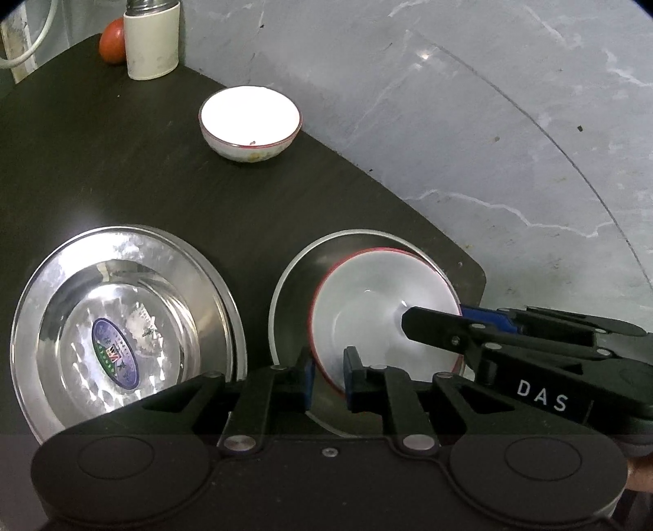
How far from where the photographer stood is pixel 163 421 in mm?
62

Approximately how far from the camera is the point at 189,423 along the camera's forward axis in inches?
2.49

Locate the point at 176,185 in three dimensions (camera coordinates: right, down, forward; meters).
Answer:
(-0.124, -0.076, 0.214)

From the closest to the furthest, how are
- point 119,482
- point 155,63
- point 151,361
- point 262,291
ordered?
point 119,482 → point 151,361 → point 262,291 → point 155,63

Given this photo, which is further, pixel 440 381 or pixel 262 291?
pixel 262 291

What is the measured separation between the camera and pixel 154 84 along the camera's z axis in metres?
0.25

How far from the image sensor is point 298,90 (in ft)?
0.79

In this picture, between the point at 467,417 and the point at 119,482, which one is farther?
the point at 467,417

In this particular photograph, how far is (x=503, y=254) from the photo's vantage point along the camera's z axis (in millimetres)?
254

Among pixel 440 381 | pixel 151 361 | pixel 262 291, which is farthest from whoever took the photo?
pixel 262 291

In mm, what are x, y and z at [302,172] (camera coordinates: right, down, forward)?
(-24, -94, 254)

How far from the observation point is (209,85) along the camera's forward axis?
26.7 centimetres

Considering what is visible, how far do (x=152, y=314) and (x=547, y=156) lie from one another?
11.42 inches

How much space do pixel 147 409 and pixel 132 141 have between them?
0.849 feet

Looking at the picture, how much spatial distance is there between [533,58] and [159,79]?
0.36 meters

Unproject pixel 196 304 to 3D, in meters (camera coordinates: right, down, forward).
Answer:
(-0.079, 0.014, 0.169)

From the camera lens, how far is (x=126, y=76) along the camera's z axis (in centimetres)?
24.2

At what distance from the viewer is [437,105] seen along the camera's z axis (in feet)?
0.62

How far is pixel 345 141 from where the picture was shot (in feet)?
0.86

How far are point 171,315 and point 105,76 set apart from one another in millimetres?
336

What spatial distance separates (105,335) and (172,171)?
141 mm

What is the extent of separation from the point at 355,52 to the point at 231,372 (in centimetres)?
24.0

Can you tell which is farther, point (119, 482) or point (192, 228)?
point (192, 228)
